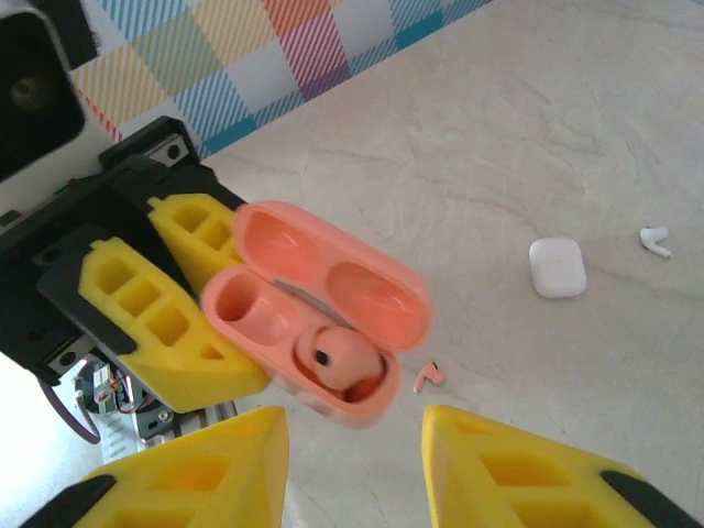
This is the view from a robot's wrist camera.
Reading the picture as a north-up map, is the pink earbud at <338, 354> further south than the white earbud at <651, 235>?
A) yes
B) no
A) yes

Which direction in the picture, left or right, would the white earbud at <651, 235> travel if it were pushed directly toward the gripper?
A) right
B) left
B) left

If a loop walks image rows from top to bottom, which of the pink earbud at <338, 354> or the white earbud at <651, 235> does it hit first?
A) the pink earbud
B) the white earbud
B) the white earbud

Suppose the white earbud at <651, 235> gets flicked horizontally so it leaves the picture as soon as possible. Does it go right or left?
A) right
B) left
A) right

